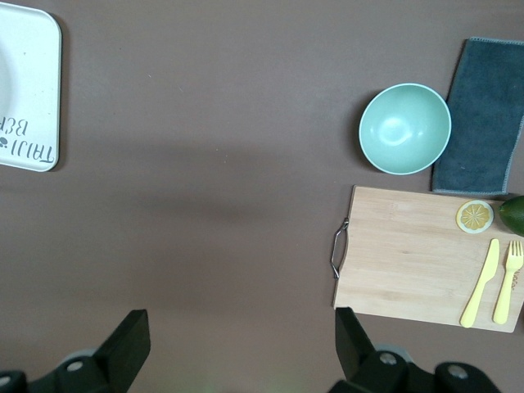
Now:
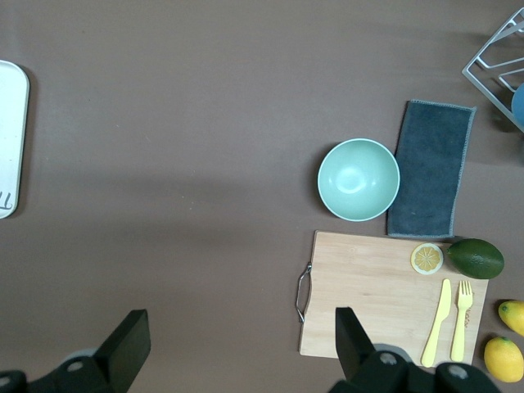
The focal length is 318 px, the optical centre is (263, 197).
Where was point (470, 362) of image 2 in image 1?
[513, 325]
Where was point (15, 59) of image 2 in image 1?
[47, 7]
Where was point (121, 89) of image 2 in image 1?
[152, 36]
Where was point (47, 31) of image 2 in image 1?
out of view
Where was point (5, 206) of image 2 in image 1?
[47, 160]
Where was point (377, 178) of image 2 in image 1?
[425, 128]
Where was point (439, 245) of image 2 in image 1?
[489, 202]
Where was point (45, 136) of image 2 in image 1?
[80, 88]
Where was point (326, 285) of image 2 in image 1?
[363, 241]
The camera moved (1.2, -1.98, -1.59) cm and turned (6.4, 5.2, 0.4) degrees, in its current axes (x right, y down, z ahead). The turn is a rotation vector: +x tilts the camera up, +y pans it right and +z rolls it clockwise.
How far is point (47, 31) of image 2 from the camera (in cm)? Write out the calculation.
In image 1: out of view, so can't triangulate
Estimated depth ≈ 52.0 cm
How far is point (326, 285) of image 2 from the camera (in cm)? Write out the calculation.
In image 1: (363, 241)
Lens distortion: small
With the camera's turn undone = (363, 241) rotated by (-6.4, -5.2, -0.4) degrees = (334, 276)
Disparity in y = 276 − 285 = -9 px, too small to triangulate
Estimated depth ≈ 57.0 cm
